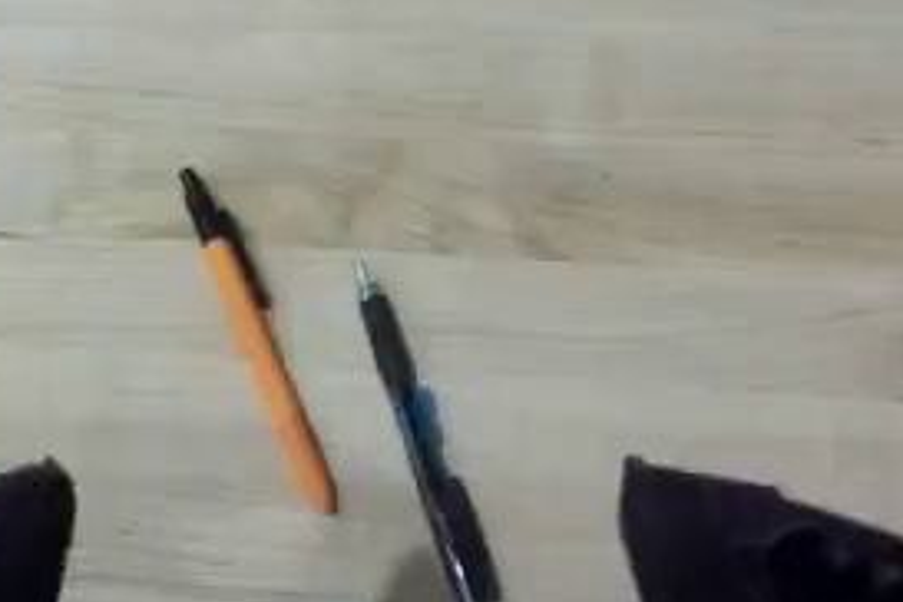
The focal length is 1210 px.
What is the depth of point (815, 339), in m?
0.427
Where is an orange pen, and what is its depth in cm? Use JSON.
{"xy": [256, 352], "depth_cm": 45.1}
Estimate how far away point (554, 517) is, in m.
0.429
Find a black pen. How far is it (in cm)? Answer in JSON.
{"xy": [421, 454], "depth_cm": 43.6}
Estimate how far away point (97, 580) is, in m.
0.450
